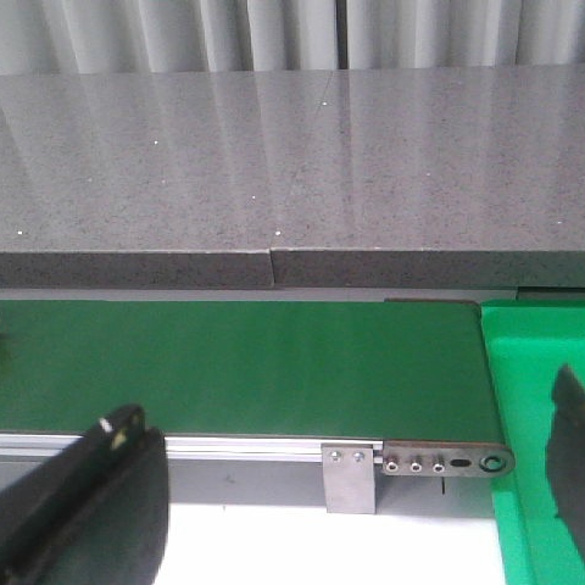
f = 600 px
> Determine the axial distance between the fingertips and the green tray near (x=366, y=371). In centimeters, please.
~28.5 cm.
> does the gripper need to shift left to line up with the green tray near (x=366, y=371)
No.
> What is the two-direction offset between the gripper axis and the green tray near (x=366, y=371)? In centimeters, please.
Right: 1.4 cm / down: 14.4 cm.
